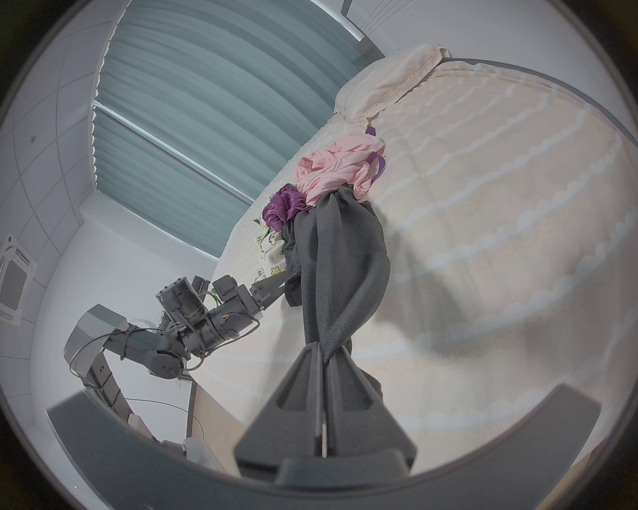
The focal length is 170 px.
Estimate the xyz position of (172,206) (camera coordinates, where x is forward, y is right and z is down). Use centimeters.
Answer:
(187.5, -201.1, -67.1)

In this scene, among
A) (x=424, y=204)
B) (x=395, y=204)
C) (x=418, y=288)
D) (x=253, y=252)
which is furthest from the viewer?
(x=253, y=252)

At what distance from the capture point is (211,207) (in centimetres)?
194.0

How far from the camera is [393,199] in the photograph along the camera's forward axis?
259 millimetres

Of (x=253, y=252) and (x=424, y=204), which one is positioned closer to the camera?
(x=424, y=204)

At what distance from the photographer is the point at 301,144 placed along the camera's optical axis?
1364 mm

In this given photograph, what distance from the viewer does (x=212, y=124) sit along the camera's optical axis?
3.767 ft

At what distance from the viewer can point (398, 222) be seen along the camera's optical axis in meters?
0.233

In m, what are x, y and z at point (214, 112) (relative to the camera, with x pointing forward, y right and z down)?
(1.069, -0.894, -1.233)

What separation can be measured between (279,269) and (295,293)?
10.9 cm

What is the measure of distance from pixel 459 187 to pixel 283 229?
0.364m

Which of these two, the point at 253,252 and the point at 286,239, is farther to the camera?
the point at 253,252

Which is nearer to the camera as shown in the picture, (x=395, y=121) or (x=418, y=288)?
(x=418, y=288)

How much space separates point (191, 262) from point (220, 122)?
2216 millimetres

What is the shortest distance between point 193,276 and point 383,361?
122.07 inches

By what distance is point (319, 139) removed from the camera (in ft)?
2.600

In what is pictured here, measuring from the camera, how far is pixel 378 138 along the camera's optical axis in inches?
14.54

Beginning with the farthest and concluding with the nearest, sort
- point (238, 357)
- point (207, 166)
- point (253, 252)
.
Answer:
point (207, 166) > point (253, 252) > point (238, 357)

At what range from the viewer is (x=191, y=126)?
1129mm

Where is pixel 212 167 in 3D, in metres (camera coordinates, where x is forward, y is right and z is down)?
(1.502, -1.111, -0.919)

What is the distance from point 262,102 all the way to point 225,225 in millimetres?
1643

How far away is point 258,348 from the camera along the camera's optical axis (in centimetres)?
36.1

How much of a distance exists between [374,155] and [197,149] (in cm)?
186.9
